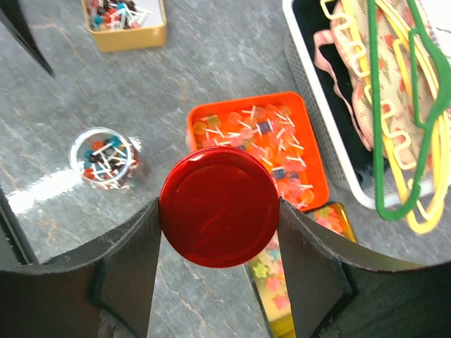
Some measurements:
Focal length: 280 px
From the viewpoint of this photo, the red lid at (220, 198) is 139 mm away.
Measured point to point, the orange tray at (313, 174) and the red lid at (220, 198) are 337 mm apart.
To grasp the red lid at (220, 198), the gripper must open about 60 mm.
